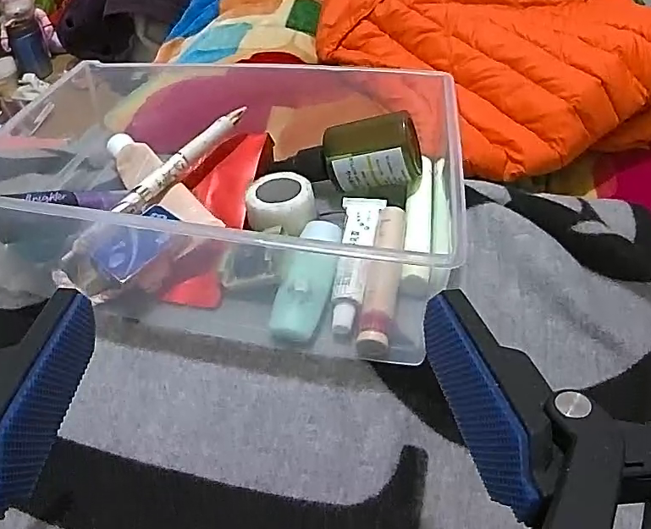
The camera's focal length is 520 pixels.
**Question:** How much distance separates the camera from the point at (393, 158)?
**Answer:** Looking through the camera, the point at (393, 158) is about 29.1 centimetres away.

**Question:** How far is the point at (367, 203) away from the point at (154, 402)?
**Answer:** Measured in 3D, the distance from the point at (367, 203) to the point at (154, 402) is 15.6 centimetres.

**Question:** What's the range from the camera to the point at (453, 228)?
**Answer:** The range from the camera to the point at (453, 228) is 19.9 centimetres.

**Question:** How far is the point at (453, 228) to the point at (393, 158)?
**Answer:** The segment joining the point at (453, 228) and the point at (393, 158) has a length of 10.4 centimetres.

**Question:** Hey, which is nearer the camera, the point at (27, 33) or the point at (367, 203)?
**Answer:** Of the point at (367, 203) and the point at (27, 33), the one nearer the lens is the point at (367, 203).

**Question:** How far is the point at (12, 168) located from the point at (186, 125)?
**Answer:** The point at (186, 125) lies at a distance from the point at (12, 168) of about 12.6 centimetres.

